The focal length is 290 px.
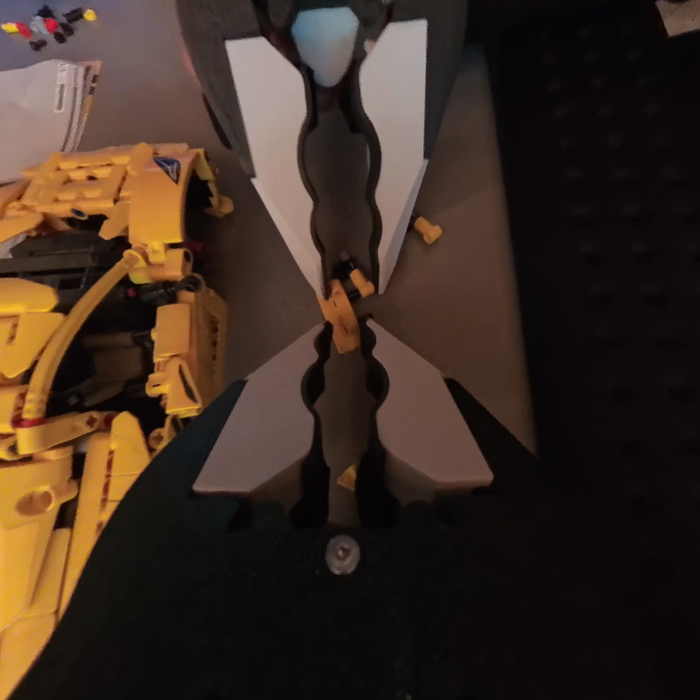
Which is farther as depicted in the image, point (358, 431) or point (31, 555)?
point (358, 431)

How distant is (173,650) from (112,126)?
1.012ft

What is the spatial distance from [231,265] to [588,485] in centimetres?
20.9

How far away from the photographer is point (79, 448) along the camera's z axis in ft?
0.354

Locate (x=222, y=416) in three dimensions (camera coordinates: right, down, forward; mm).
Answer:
(-35, 18, 81)

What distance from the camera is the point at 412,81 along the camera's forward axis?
0.109 m

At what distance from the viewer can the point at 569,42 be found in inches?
6.98

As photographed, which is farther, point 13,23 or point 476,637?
point 13,23

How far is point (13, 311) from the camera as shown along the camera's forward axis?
0.102 m

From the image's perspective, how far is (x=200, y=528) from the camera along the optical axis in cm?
5.7

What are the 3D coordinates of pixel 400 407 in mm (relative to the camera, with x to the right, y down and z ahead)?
(15, 16, 85)

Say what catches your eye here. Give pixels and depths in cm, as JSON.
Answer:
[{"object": "white folded instruction booklet", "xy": [45, 102], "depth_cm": 22.5}, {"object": "grey bench", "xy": [454, 341], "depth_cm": 15.7}, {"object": "lone yellow peg", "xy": [428, 230], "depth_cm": 16.6}]

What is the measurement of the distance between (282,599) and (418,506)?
0.029 metres

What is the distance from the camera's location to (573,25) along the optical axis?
18.1 cm

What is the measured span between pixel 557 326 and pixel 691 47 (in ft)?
0.630

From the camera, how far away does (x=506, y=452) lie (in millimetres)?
72

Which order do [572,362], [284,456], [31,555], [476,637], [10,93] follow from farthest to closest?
[10,93], [572,362], [31,555], [284,456], [476,637]

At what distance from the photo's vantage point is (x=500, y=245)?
0.169 metres
